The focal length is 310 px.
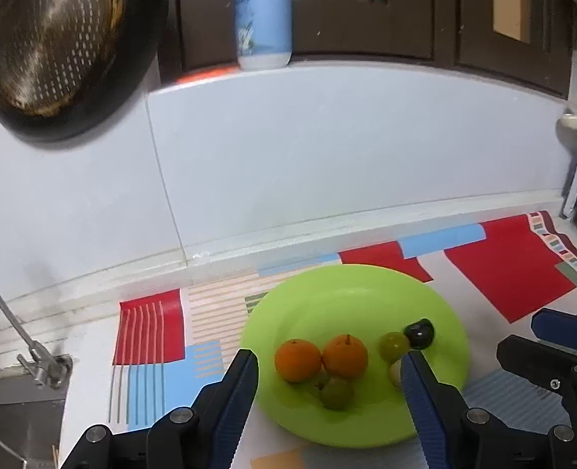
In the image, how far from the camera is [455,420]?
63 mm

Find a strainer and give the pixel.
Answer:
(56,36)

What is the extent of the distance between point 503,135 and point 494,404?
38.4 cm

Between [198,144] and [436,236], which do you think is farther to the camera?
[436,236]

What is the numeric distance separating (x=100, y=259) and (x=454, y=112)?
0.488m

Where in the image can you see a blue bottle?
(263, 7)

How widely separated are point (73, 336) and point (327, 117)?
1.391 feet

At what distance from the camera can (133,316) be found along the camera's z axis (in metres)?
0.333

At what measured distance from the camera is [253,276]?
371 millimetres

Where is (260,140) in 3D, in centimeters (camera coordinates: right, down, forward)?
(-3.1, -10.0, 32.0)

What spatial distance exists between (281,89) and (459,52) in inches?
11.67

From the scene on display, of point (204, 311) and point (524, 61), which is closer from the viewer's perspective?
point (204, 311)

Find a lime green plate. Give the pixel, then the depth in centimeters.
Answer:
[364, 299], 32.9 centimeters

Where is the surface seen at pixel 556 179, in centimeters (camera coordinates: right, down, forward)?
(52.6, -13.6, 44.2)

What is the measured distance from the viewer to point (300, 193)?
0.362 m

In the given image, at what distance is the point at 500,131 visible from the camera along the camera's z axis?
368 mm

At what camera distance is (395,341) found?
0.820 ft

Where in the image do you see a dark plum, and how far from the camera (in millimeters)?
(419, 332), 255 millimeters

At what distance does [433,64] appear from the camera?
36.7cm

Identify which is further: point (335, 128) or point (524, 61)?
point (524, 61)

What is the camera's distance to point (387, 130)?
13.47 inches
